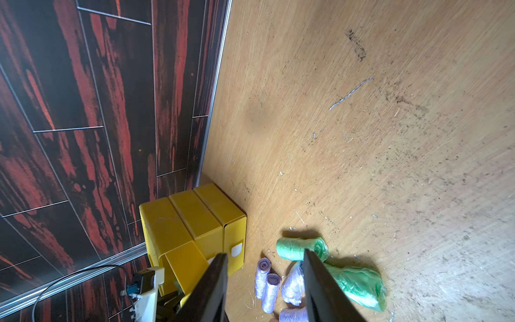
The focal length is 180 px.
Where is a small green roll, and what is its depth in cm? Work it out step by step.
Location: (290, 247)
Opposite edges: (276, 249), (328, 249)
Apparent span = 328 - 276 = 52 px
Actual span ≈ 10.5 cm
Distance = focal length · actual span / apparent span = 180 · 10.5 / 52 = 36.3 cm
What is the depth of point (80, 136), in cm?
42.0
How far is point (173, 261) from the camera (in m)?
0.356
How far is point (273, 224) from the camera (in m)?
0.425
